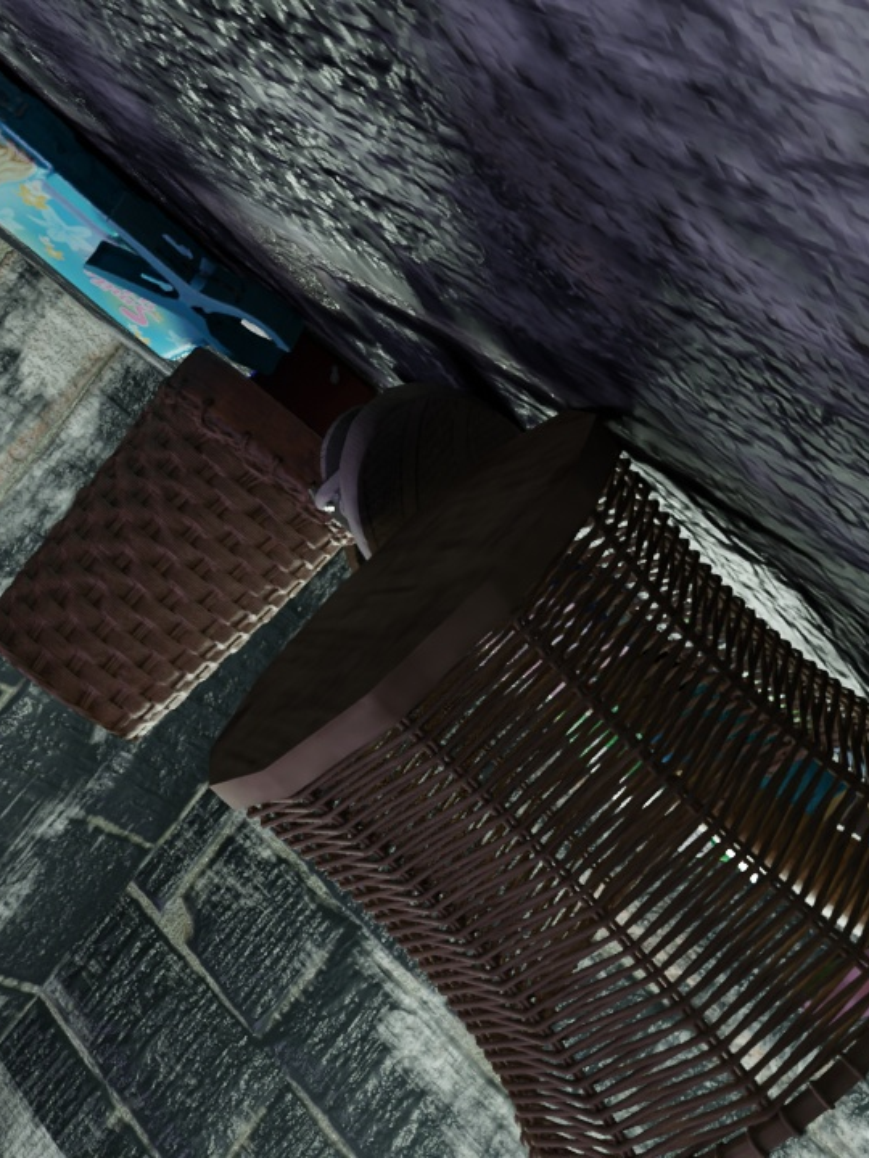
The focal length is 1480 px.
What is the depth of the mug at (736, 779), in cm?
87.5
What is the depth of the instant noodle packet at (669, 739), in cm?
110.7
